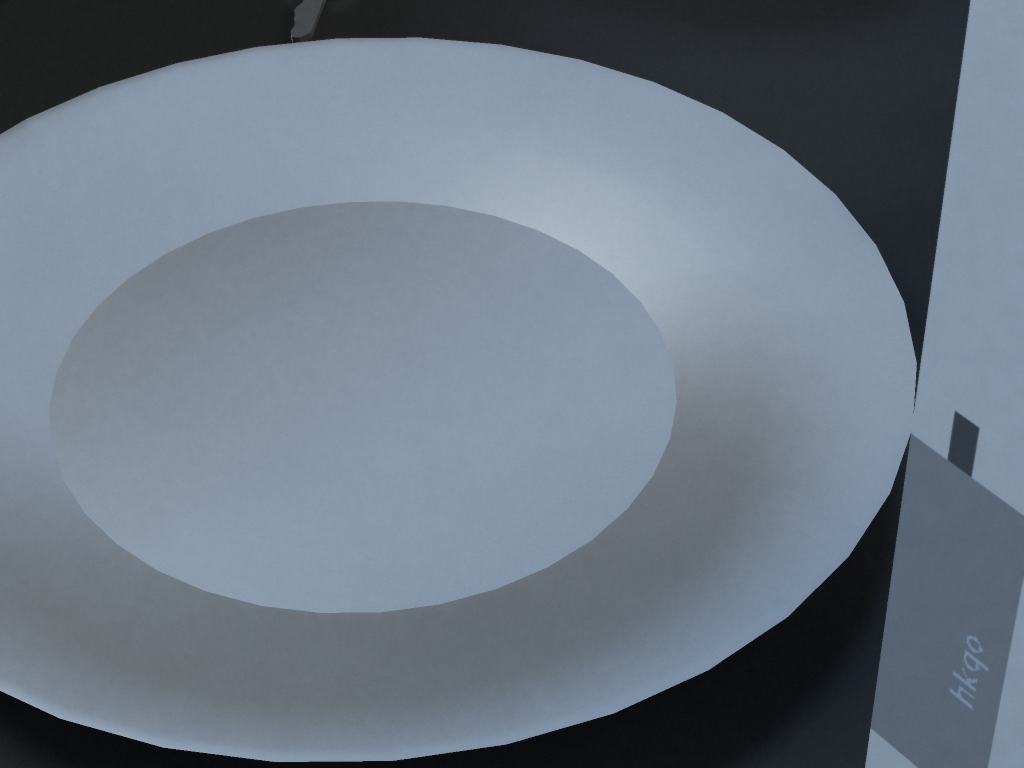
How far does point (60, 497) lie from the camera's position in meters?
0.530

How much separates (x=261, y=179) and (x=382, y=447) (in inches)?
4.10

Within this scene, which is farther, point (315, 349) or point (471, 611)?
point (315, 349)

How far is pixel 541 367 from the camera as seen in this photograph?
56.4cm

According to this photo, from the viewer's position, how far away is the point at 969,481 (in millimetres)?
275

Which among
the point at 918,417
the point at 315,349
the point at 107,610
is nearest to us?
the point at 918,417

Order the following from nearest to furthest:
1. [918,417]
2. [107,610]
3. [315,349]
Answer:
[918,417] → [107,610] → [315,349]

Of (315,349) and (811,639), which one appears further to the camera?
(315,349)

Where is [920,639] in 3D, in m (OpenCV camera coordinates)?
(0.050, 0.031, 0.296)

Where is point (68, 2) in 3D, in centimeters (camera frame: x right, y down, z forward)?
(-12.8, -11.0, 69.4)

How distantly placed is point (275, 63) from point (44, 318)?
0.345 feet

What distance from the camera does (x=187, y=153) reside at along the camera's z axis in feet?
2.024

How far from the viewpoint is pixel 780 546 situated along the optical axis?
502mm

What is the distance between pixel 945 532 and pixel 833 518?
223 millimetres

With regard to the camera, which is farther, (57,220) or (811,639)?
(57,220)

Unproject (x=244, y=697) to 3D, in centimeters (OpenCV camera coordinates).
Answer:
(-5.2, 6.1, 47.2)

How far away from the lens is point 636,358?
1.857ft

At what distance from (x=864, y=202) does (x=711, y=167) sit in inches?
1.72

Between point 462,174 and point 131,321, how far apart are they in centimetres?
9.6

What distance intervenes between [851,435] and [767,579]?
50 millimetres

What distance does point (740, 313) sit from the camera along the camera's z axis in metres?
0.569

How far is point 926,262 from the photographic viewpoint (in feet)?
1.967

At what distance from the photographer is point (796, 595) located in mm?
486
